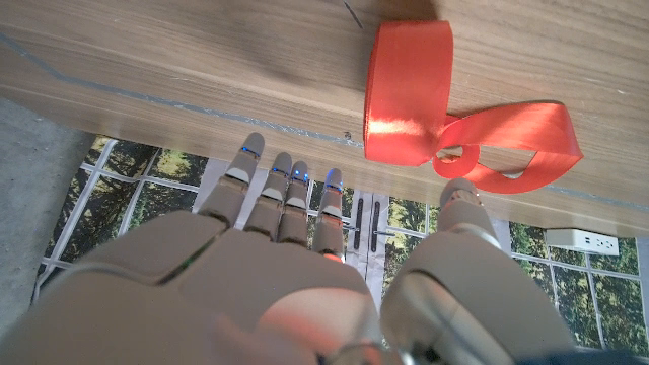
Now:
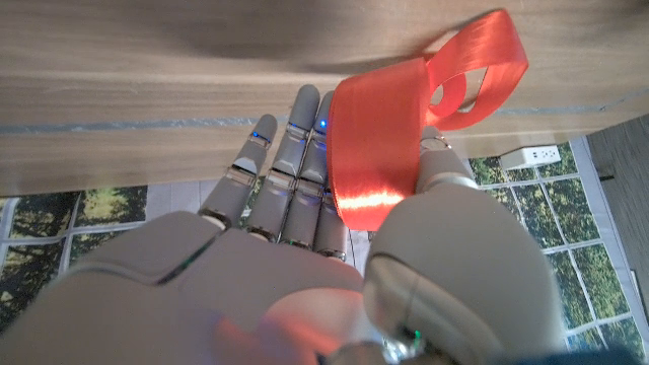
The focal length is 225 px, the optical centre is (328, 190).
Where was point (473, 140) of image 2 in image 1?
[518, 205]
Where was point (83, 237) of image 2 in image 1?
[151, 185]
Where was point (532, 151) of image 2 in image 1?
[585, 236]
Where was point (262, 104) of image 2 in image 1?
[322, 125]
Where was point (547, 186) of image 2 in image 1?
[595, 278]
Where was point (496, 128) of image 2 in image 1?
[544, 201]
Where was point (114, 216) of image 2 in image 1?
[177, 175]
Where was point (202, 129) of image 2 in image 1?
[267, 129]
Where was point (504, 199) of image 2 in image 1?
[539, 275]
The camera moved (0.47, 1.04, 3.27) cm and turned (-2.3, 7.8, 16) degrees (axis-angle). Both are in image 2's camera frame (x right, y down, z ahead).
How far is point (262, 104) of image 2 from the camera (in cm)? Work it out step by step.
In image 1: (322, 125)
Lens distortion: small, but non-square pixels can throw off triangulation
Depth ≈ 27.3 cm
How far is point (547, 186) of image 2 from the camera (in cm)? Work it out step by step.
In image 1: (595, 278)
Lens distortion: small
With the camera's turn undone = (595, 278) rotated by (2.3, -7.8, -16) degrees = (540, 195)
Parallax in y = 195 - 186 = 9 px, too small to triangulate
Depth ≈ 74.1 cm
